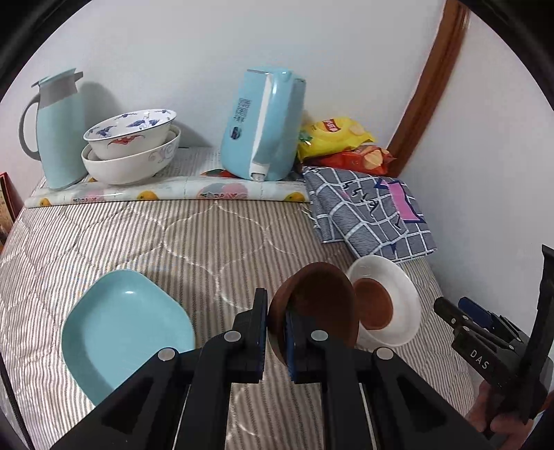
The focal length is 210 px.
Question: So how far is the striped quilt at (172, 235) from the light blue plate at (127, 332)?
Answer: ~14.7 centimetres.

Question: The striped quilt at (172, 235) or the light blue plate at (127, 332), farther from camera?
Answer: The striped quilt.

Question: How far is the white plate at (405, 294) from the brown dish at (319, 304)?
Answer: ~18.7 centimetres.

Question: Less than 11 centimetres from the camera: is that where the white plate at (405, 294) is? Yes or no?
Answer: No.

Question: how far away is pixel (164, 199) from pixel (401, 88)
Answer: ~64.0 centimetres.

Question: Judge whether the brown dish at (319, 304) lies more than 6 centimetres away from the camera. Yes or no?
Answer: Yes.

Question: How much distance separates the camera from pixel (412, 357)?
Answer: ~23.2 centimetres.

